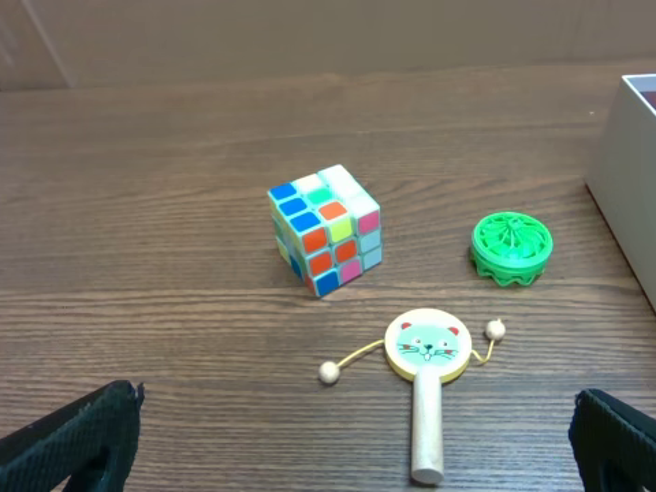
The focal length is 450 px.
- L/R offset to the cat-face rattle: 0.04 meters to the right
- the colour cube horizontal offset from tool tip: 0.02 meters to the left
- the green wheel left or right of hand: right
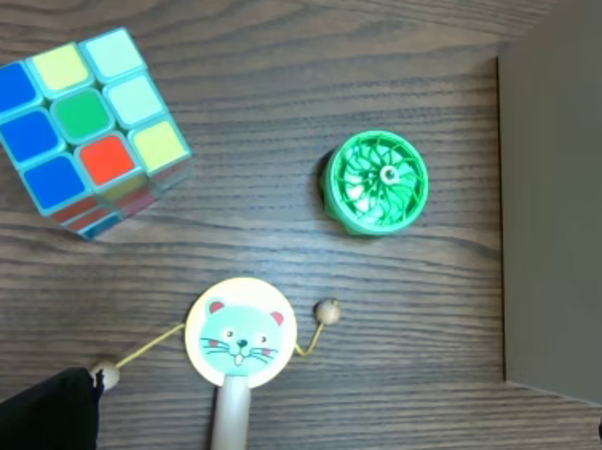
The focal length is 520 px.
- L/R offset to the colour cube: 0.10 meters to the left
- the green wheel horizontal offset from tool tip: 0.01 meters to the right
